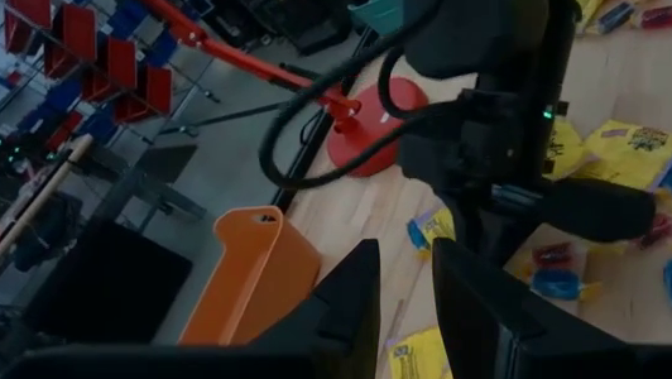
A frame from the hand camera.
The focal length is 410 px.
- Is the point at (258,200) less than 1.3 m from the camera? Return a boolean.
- false
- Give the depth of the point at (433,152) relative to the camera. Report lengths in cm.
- Roughly 23.8 cm.
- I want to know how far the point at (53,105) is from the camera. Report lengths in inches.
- The camera is 149.1 in from the point at (53,105).
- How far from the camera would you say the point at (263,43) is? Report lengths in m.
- Roughly 3.962 m.
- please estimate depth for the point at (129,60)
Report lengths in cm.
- I'd estimate 341.0 cm.
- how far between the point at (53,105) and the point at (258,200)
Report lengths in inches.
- Best guess: 102.5 in.
